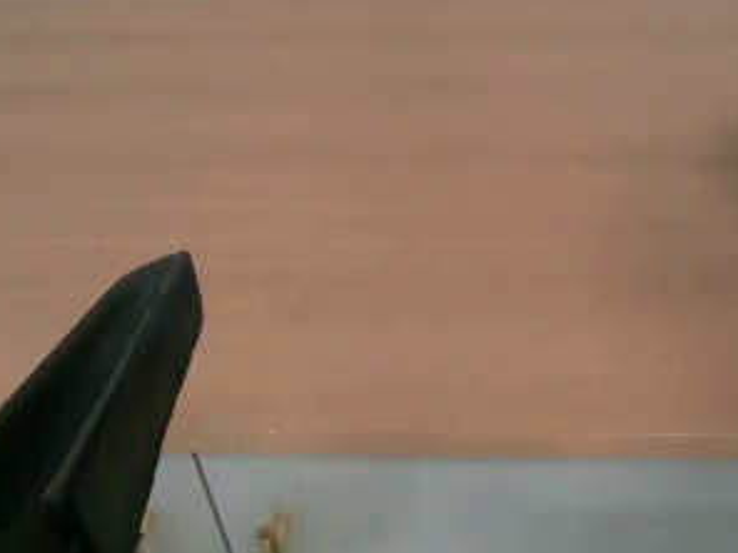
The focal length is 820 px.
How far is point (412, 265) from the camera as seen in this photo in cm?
50.3

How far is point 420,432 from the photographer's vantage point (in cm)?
40.2

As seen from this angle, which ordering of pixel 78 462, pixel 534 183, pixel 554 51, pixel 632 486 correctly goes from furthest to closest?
pixel 554 51 > pixel 534 183 > pixel 632 486 > pixel 78 462

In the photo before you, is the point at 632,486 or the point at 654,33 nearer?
the point at 632,486

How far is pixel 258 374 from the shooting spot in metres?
0.44

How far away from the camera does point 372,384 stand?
1.408 ft

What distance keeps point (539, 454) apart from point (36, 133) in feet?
1.58

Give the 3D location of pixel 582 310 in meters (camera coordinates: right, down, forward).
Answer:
(0.125, 0.019, 0.460)

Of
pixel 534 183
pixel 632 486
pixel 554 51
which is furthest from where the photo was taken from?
pixel 554 51

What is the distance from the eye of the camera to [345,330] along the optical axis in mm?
463

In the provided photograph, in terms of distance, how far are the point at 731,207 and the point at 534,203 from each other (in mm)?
134

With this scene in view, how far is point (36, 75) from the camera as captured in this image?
0.74 meters

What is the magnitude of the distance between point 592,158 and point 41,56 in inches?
20.25

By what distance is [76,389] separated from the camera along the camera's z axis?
0.10 m

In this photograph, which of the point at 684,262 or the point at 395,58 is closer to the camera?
the point at 684,262

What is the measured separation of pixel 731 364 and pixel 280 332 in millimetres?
251

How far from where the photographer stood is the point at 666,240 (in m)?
0.50

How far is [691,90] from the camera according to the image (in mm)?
652

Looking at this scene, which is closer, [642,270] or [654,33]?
[642,270]

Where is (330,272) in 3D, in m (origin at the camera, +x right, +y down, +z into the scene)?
(-0.022, -0.003, 0.503)

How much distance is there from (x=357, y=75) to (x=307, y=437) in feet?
1.28

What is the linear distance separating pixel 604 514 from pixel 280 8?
1.982 ft

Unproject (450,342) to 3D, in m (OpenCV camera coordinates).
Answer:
(0.046, 0.036, 0.447)
